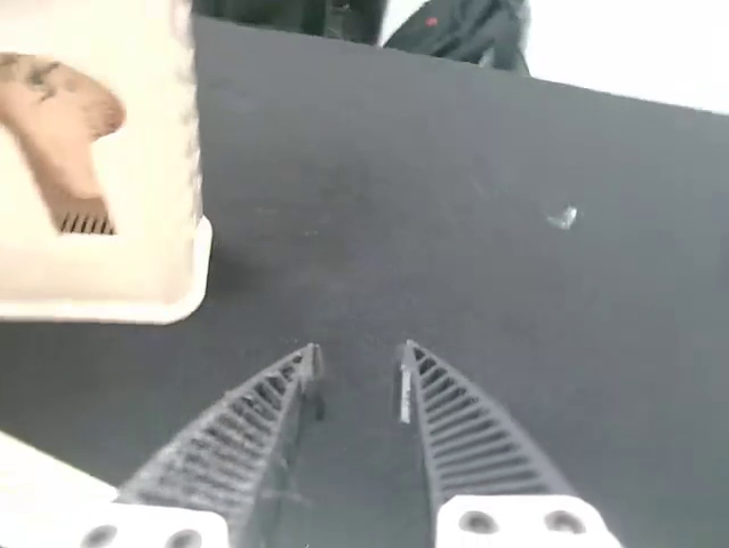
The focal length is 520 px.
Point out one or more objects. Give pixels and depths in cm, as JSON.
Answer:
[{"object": "basket", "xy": [101, 229], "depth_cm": 20.4}]

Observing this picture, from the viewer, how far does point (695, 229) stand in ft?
1.051

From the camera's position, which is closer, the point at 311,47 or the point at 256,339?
the point at 256,339

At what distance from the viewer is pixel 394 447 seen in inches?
8.61

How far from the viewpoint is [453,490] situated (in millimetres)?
85

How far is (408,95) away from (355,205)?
0.350 ft

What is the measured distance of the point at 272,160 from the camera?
29.8 centimetres

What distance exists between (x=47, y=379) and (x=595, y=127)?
1.165 ft

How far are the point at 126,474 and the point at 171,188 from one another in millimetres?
110

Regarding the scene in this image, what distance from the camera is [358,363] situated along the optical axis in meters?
0.237

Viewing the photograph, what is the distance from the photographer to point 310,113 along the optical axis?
0.324 metres

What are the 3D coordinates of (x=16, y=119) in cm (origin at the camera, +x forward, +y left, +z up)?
(16.3, 11.0, 4.9)

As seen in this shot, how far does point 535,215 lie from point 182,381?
0.213 m

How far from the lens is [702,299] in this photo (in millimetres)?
291

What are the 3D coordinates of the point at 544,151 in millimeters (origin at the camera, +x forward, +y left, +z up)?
(338, -117, 79)

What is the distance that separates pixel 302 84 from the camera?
0.339m

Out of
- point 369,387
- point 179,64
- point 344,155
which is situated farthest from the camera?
point 344,155

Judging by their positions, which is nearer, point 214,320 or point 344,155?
point 214,320
